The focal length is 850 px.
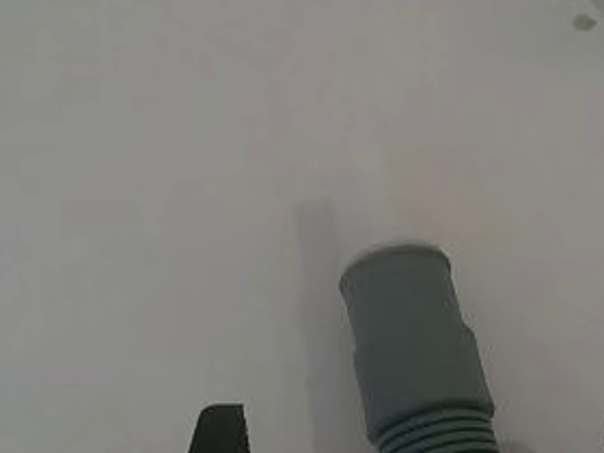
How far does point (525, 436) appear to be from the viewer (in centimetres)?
18.1

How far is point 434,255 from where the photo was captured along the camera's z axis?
0.600 feet

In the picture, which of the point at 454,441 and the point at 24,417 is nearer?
the point at 454,441

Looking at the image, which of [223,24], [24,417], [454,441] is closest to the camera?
[454,441]

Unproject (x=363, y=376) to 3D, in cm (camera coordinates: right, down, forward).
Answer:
(1.2, 3.0, 17.0)

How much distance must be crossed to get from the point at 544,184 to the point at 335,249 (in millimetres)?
56

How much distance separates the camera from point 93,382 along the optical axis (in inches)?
8.19

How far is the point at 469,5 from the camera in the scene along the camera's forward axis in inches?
9.94

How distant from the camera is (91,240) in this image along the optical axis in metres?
0.23

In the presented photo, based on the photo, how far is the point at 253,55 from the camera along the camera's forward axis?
257mm

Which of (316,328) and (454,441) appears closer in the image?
(454,441)

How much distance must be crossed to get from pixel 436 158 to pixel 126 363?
95 mm

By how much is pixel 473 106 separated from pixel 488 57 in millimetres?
18

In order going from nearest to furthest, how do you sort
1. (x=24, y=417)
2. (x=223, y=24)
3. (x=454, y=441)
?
(x=454, y=441) → (x=24, y=417) → (x=223, y=24)

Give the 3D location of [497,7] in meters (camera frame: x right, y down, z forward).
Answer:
(0.057, -0.063, 0.250)

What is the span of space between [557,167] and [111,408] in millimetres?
127

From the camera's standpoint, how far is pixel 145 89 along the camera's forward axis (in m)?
0.26

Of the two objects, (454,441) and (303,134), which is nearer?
(454,441)

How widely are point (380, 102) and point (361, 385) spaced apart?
0.10 meters

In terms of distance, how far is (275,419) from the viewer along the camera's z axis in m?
0.20

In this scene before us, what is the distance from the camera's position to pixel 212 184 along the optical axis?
0.772 ft

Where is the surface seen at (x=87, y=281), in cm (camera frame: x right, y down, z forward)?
(-5.4, 1.4, 22.3)

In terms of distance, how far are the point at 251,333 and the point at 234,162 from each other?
0.05 m
